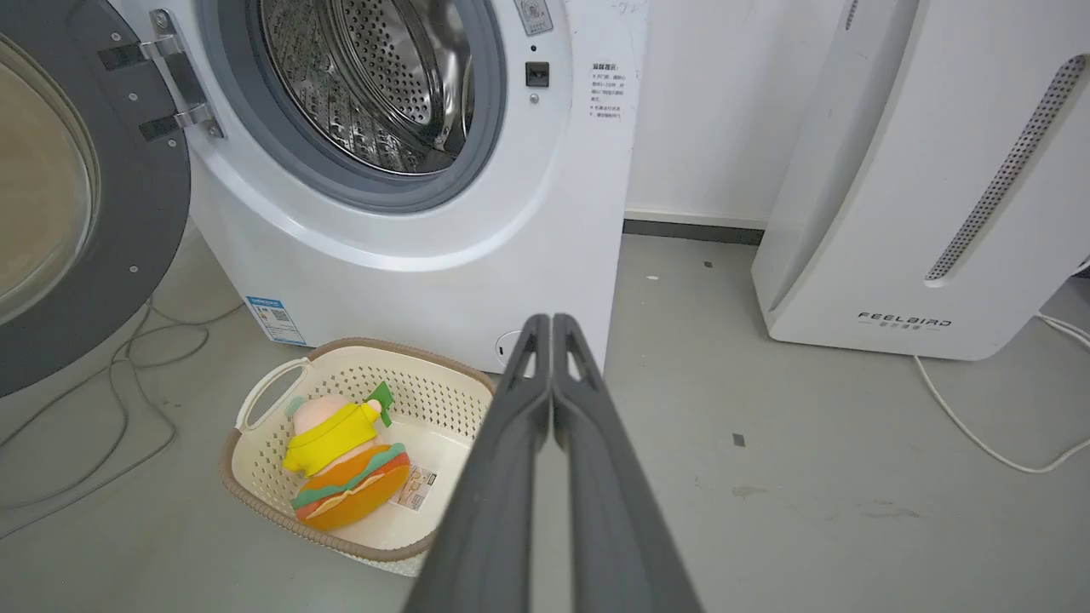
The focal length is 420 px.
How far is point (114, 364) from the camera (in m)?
0.784
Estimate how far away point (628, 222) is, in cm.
104.2
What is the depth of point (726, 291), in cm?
89.2
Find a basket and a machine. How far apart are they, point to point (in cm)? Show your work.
Basket: pixel (440, 390), depth ≈ 59.9 cm
Machine: pixel (384, 139), depth ≈ 77.6 cm
Difference across the image ≈ 45.3 cm
Depth difference = 77.6 - 59.9 = 17.7 cm
Distance = sqrt(difference across the image^2 + depth difference^2) = sqrt(45.3^2 + 17.7^2) = 48.6 cm
